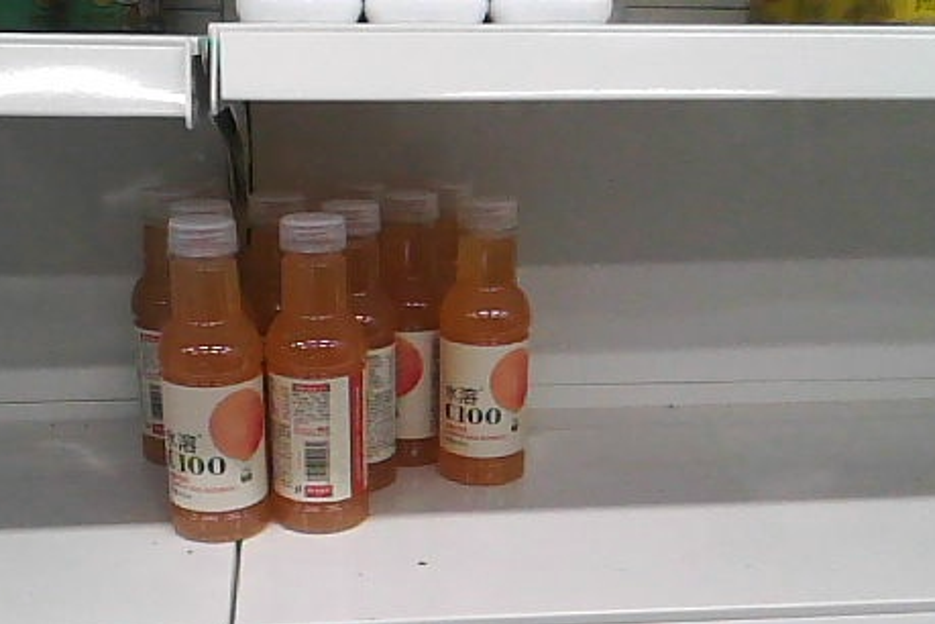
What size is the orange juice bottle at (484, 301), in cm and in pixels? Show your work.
Physical size ≈ 19.7 cm
Edges: (482, 484), (486, 199)
Size in the image = √((486 − 482)² + (484 − 199)²) = 285 px
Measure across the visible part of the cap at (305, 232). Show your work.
Physical size ≈ 3.8 cm
Edges: (280, 232), (345, 232)
Size in the image = 345 − 280 = 65 px
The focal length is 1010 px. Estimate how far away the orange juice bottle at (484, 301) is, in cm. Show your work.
Depth = focal length × physical size ÷ size in the image = 1010 × 19.7 ÷ 285 = 69.8 cm
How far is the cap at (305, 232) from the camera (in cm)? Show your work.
Depth = focal length × physical size ÷ size in the image = 1010 × 3.8 ÷ 65 = 59.0 cm
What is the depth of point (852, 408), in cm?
88.2
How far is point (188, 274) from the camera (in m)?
0.587
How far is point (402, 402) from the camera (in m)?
0.730
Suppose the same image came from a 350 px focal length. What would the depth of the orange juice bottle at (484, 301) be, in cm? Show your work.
Depth = focal length × physical size ÷ size in the image = 350 × 19.7 ÷ 285 = 24.2 cm
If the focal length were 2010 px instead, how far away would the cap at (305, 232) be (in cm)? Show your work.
Depth = focal length × physical size ÷ size in the image = 2010 × 3.8 ÷ 65 = 117.5 cm
